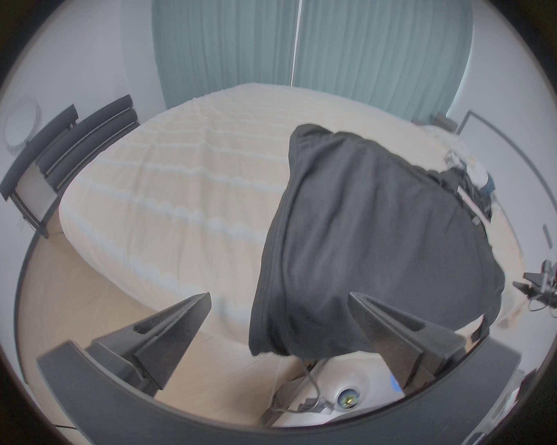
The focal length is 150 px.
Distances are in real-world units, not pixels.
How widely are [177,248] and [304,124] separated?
0.411 metres

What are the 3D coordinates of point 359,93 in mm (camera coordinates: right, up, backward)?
(789, 1250, -1057)

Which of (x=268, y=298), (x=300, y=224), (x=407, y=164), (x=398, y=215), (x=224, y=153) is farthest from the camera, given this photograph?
(x=407, y=164)

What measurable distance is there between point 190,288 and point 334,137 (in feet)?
1.240

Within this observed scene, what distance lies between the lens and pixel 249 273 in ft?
0.441

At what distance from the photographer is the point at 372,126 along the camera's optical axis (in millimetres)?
456

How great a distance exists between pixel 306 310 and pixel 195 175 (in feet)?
0.737

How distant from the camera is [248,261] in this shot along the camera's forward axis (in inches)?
5.55

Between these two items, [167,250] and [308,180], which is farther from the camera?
[308,180]

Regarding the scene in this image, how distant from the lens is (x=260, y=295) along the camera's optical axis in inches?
4.76

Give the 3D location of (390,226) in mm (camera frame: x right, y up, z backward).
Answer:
(151, -5, -174)

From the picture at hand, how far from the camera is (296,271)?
0.132 metres

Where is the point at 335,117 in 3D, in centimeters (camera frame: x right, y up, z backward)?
(20.0, 36.8, -44.3)

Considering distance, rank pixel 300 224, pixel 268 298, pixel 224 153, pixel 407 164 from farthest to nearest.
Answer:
pixel 407 164 → pixel 224 153 → pixel 300 224 → pixel 268 298

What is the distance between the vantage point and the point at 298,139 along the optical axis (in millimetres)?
286

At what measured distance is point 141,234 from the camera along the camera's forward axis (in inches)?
5.53

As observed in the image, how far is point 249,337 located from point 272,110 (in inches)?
21.73

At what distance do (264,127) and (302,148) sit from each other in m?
0.133

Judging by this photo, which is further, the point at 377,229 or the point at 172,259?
the point at 377,229

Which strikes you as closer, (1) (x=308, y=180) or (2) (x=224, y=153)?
(1) (x=308, y=180)

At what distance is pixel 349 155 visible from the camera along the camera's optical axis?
10.29 inches

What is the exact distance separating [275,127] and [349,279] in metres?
0.352

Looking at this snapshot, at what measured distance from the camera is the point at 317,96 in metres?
0.700
